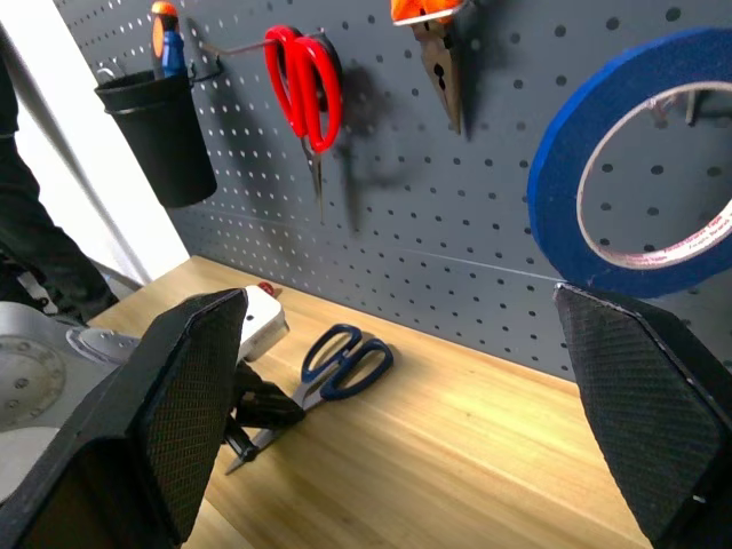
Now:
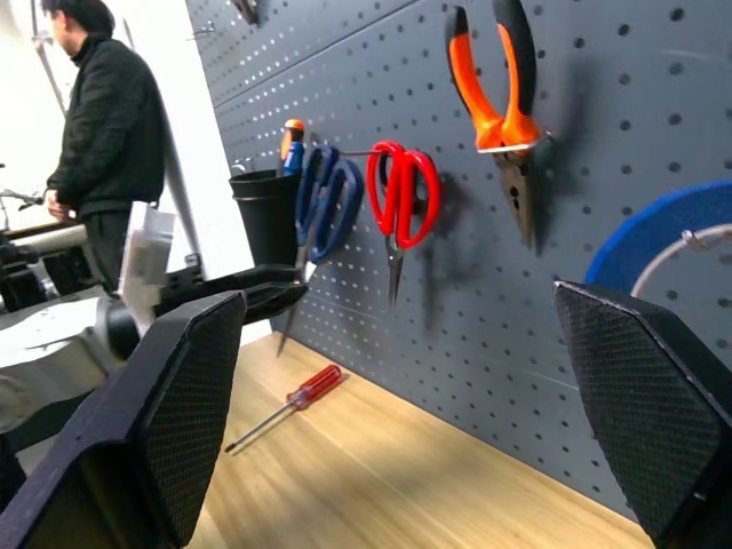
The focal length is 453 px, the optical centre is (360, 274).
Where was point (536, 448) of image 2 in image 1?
[478, 332]
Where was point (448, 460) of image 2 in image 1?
[395, 356]
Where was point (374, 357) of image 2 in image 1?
[305, 268]
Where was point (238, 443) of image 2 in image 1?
hidden
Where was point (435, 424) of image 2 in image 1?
[377, 324]
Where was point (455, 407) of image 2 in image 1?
[395, 306]
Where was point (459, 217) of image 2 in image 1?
[377, 107]
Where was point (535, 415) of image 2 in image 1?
[475, 302]
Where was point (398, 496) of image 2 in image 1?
[353, 401]
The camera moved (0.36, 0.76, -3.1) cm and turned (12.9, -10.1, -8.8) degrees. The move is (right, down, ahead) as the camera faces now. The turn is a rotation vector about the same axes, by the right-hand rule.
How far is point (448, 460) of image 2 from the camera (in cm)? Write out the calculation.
In image 1: (395, 356)
Lens distortion: small
With the camera's turn undone = (395, 356) rotated by (-12.9, 10.1, 8.8) degrees = (460, 483)
Disparity in y = 483 - 460 = 23 px
Pixels from centre = 483 - 274 = 209 px
Depth = (focal length · move down - pixels from centre · move ahead) / disparity = (453 · 0.76 - 209 · (-3.1)) / 23 = (344.28 - (-647.9)) / 23 = 992.18 / 23 = 43.1 cm
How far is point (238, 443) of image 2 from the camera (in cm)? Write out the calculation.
In image 1: hidden, so can't triangulate
Depth by eye ≈ 52.7 cm
